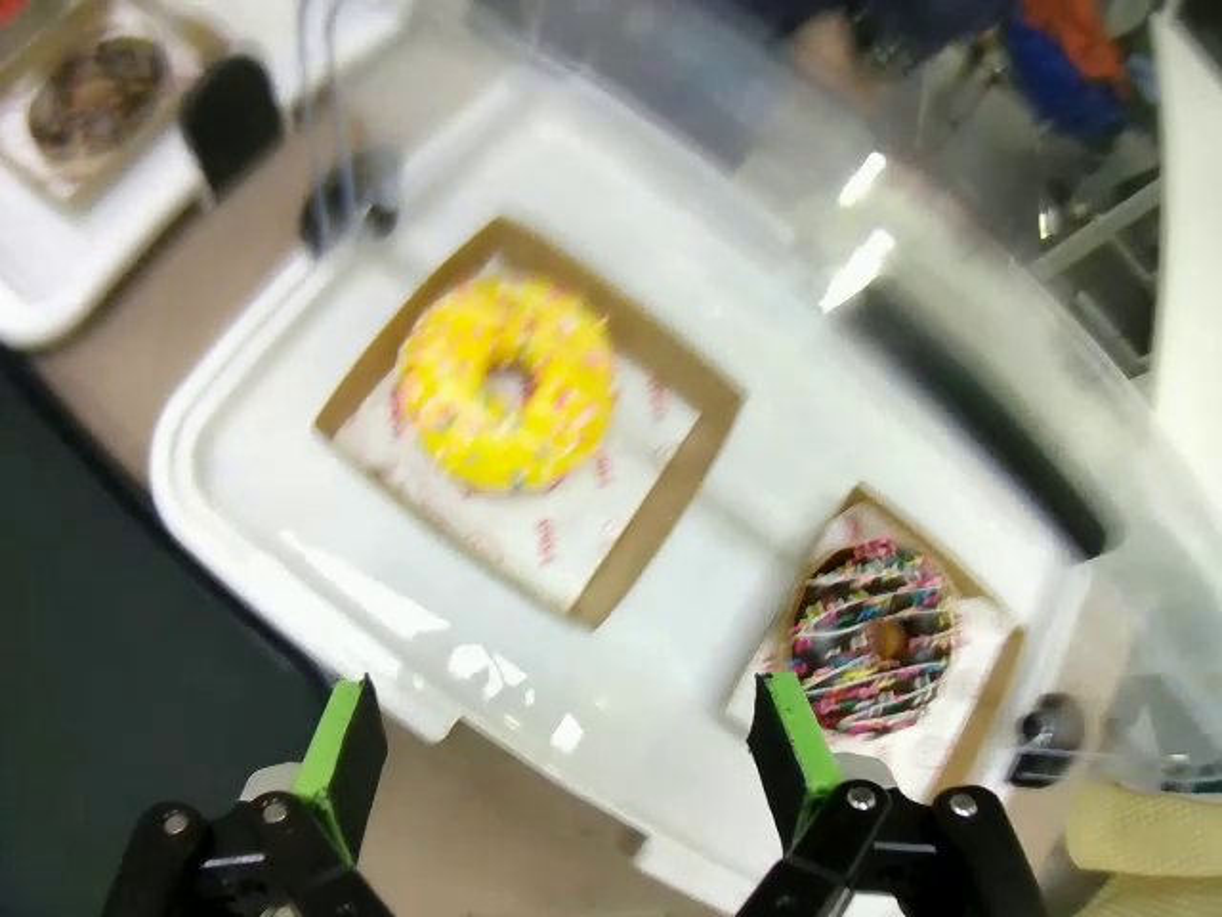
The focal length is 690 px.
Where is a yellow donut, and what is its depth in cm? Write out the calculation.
Location: (527, 325)
Edge pixels: (398, 384), (613, 384)
Size in pixels = 613 - 398 = 215 px
Actual size ≈ 9.1 cm
Distance = focal length * actual size / size in pixels = 690 * 9.1 / 215 = 29.2 cm
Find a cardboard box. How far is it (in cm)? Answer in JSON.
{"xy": [506, 243], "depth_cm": 30.7}
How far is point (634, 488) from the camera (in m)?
0.317
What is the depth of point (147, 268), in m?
0.287
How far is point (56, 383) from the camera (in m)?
0.264
